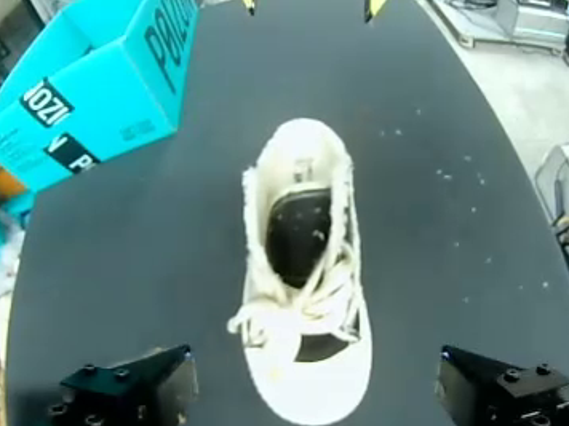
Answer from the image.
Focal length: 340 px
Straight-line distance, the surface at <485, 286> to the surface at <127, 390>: 286 millimetres.
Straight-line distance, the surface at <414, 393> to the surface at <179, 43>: 553 millimetres.
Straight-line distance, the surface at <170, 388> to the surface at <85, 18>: 793 millimetres.
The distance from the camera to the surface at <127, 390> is 67 millimetres.
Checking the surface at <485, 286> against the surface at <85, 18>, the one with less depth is the surface at <485, 286>.
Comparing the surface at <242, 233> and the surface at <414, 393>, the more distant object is the surface at <242, 233>.
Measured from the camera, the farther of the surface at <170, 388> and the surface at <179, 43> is the surface at <179, 43>.
